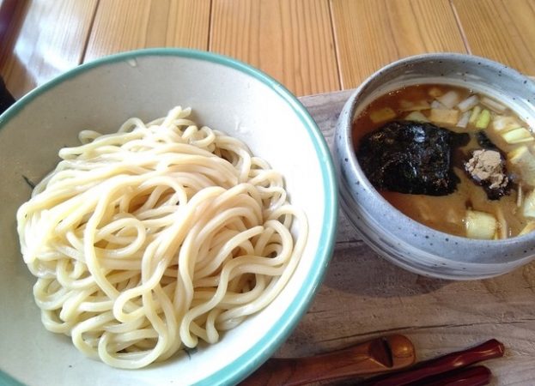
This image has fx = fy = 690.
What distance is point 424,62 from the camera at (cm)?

41.1

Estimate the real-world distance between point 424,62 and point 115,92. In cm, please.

19.0

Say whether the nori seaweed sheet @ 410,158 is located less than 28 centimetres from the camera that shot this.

No.

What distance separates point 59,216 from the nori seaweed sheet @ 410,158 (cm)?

20.2

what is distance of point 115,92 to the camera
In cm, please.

42.9

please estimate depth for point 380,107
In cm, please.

41.9

